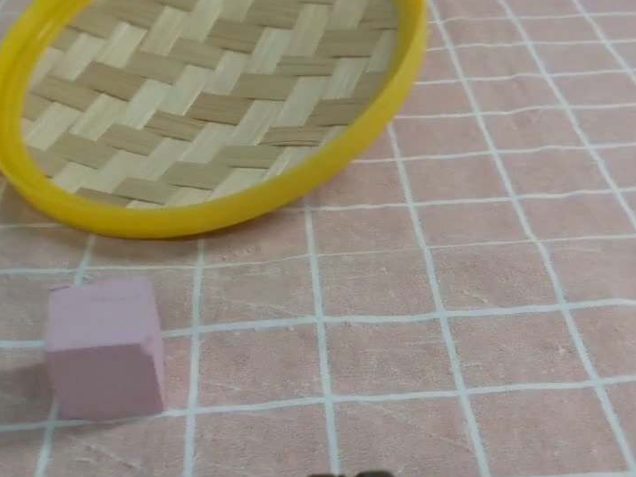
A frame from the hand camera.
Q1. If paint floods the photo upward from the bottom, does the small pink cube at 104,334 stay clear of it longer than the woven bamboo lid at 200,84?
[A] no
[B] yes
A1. [A]

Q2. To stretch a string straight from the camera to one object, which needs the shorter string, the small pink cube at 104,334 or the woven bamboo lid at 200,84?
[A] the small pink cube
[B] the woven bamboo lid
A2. [A]

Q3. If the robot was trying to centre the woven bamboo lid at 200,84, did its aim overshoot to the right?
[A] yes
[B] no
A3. [A]

